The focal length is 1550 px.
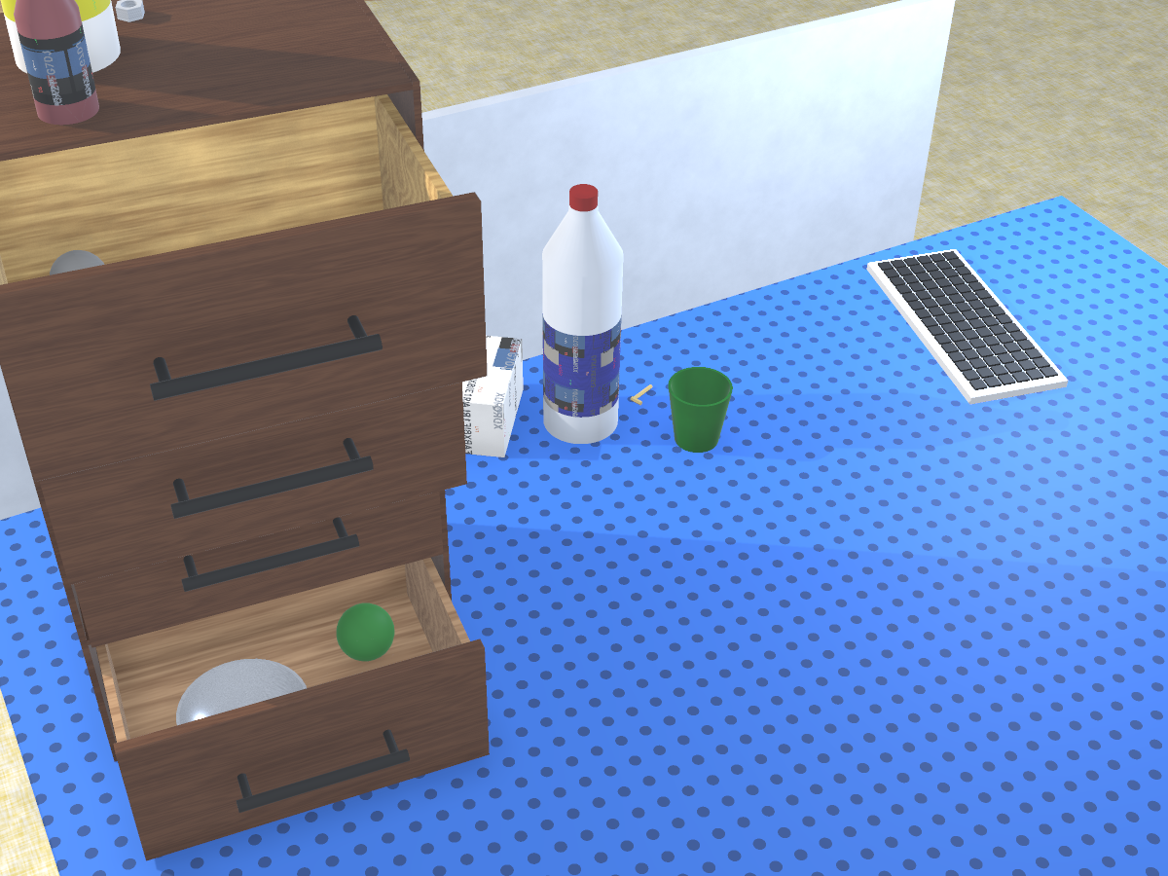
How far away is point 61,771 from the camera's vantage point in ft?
4.690

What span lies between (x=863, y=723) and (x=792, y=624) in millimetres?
140

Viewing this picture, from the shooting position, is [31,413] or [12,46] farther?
[12,46]

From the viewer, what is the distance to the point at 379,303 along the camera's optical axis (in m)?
1.041

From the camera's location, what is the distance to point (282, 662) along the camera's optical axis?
1.523m

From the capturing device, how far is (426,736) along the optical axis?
4.559ft

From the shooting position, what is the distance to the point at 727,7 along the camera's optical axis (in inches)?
184.60

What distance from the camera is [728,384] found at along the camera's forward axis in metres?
1.765

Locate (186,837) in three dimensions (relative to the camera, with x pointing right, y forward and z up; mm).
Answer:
(-346, 1349, -348)

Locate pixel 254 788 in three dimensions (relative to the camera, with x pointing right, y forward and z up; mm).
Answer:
(-286, 1344, -304)

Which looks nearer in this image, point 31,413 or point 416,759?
point 31,413

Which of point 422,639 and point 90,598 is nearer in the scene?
point 90,598

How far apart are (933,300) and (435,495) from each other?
0.887m

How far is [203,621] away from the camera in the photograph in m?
1.512

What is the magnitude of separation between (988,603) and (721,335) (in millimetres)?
528

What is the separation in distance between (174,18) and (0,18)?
0.134m

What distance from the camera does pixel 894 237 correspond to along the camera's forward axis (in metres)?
2.583
